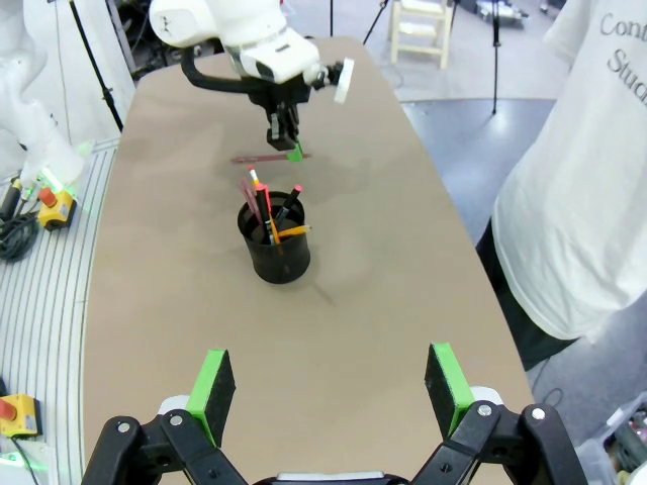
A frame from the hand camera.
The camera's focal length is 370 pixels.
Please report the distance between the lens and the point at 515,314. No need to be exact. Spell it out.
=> sixty-four centimetres
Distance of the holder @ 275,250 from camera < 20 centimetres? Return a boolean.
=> false
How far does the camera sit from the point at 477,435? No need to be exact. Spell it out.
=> eight centimetres
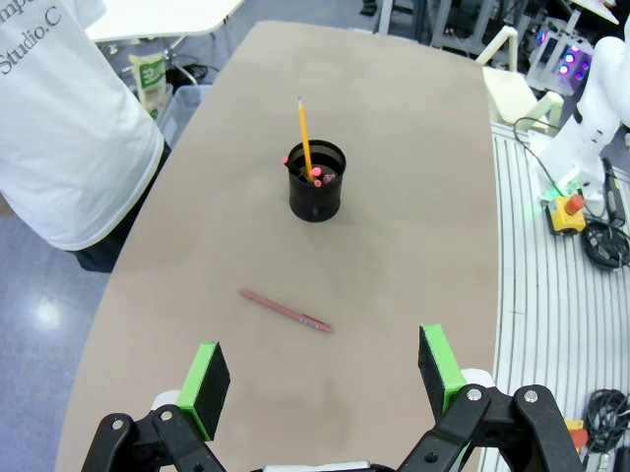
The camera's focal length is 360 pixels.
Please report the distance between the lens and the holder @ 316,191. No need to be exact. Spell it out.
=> forty-eight centimetres
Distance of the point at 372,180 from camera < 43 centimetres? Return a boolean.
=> false
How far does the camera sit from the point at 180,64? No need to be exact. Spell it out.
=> two hundred sixteen centimetres
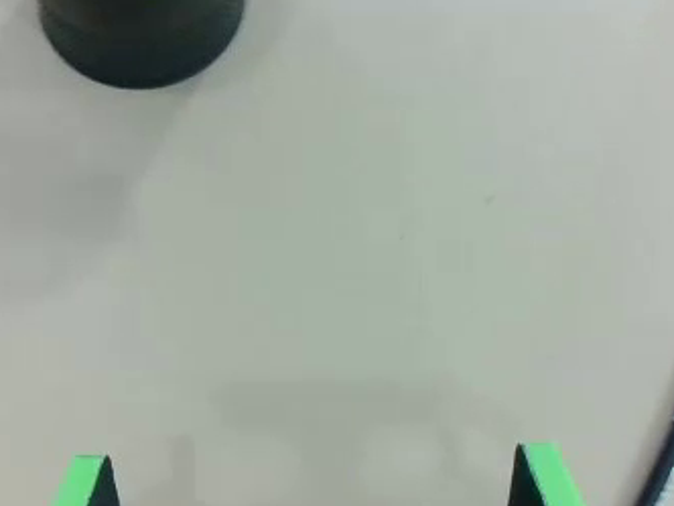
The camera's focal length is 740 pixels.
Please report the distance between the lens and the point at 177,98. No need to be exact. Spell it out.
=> twenty-seven centimetres
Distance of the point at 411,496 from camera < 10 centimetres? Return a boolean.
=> false
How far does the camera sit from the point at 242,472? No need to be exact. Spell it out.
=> twenty-six centimetres
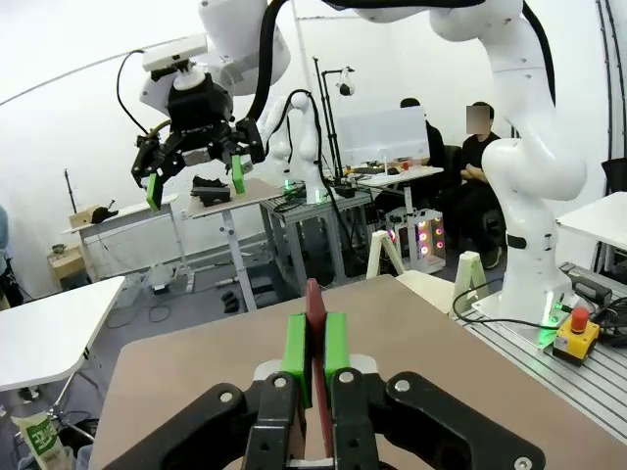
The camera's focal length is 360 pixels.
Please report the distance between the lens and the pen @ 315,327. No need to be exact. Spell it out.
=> fifteen centimetres
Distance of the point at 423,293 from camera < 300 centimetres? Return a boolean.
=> true
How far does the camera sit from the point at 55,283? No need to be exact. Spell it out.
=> three hundred thirty-seven centimetres
